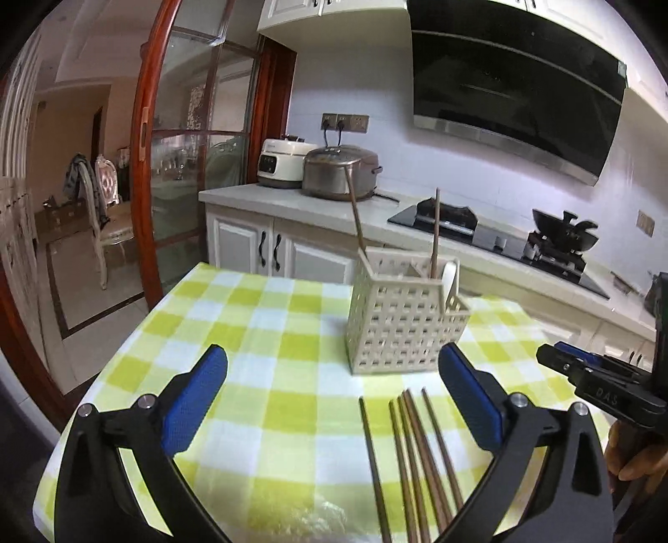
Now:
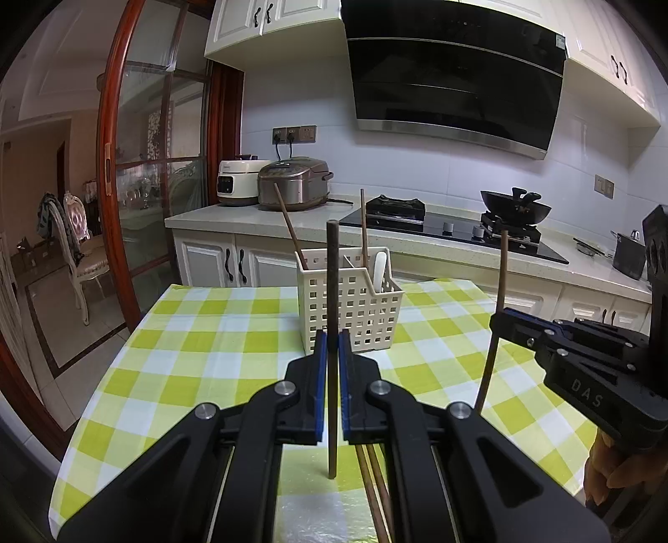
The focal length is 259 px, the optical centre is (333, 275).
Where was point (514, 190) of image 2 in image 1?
[565, 214]
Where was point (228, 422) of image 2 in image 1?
on the gripper
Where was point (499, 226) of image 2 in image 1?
[547, 249]
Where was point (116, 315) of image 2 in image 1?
[135, 283]
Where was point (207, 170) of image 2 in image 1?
[249, 147]
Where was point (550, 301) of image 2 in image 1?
[586, 335]
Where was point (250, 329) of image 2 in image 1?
[287, 327]
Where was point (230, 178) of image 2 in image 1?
[273, 158]
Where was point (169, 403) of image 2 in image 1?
hidden
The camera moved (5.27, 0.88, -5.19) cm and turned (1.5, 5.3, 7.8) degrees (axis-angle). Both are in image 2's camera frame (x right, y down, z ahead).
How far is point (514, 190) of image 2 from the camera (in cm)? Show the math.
In image 1: (565, 214)
Lens distortion: too large to triangulate
Estimated depth ≈ 76.2 cm
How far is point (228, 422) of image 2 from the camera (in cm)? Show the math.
In image 1: it moves with the camera, so can't triangulate
Estimated depth ≈ 6.7 cm
